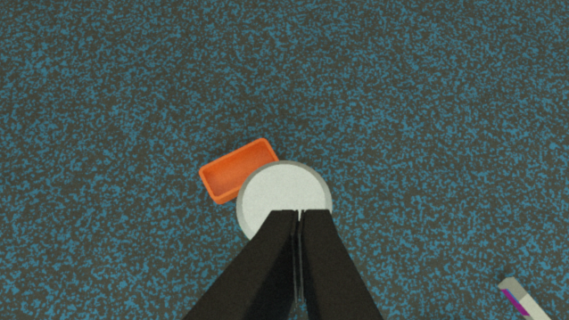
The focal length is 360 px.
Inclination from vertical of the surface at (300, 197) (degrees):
90
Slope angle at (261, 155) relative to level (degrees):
0
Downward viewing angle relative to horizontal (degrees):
68
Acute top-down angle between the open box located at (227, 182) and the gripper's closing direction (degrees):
29
